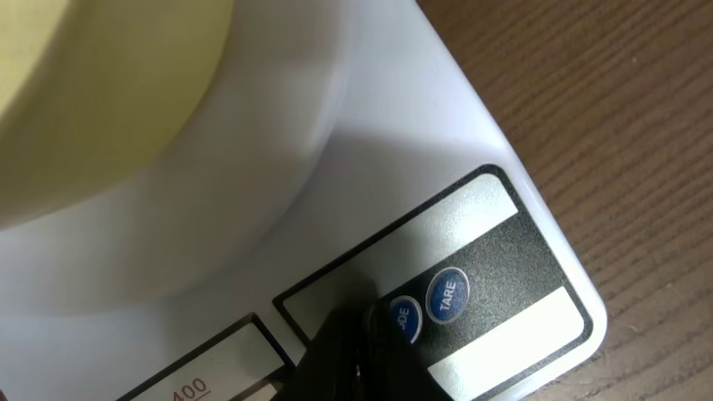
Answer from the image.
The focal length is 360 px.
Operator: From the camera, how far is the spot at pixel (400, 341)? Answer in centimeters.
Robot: 7.3 cm
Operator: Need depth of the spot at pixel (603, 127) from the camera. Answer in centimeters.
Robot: 11.0 cm
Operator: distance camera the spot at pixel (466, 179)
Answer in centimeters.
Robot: 9.1 cm
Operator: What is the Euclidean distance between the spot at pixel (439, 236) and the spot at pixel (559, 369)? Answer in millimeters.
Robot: 51 mm
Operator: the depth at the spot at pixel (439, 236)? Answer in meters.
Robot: 0.093 m
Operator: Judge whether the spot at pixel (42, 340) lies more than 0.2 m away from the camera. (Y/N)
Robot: N
